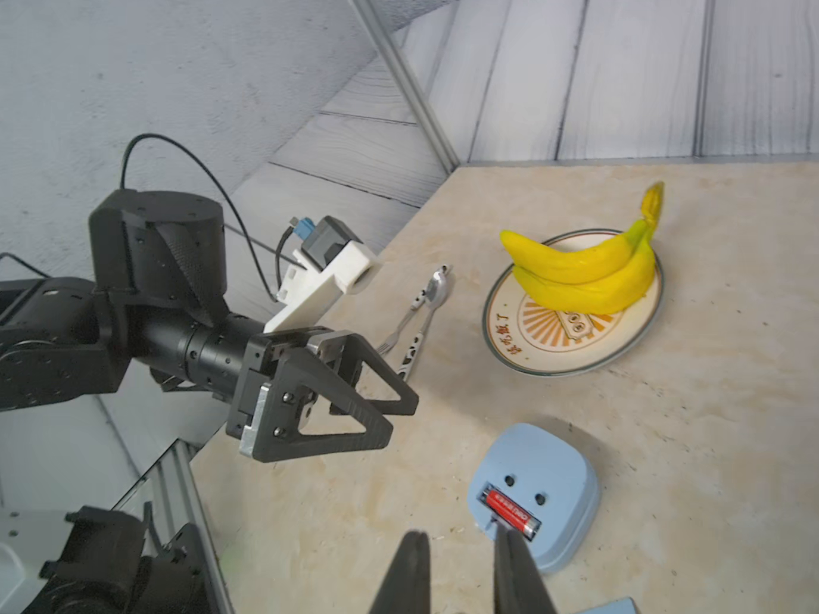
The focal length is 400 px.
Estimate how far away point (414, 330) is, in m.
0.555
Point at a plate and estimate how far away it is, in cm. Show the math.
Location: (548, 343)
Endpoints: (481, 323), (659, 313)
Span in pixels = sqrt((659 - 481)^2 + (323 - 313)^2) = 178 px
True span ≈ 18.6 cm
Depth = focal length * true span / span in pixels = 400 * 18.6 / 178 = 41.8 cm
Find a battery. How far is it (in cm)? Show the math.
Location: (492, 497)
Endpoints: (483, 489), (536, 532)
Span in pixels = sqrt((536 - 483)^2 + (532 - 489)^2) = 68 px
True span ≈ 5.2 cm
Depth = focal length * true span / span in pixels = 400 * 5.2 / 68 = 30.6 cm
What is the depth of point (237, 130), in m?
0.629
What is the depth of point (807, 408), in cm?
28.9
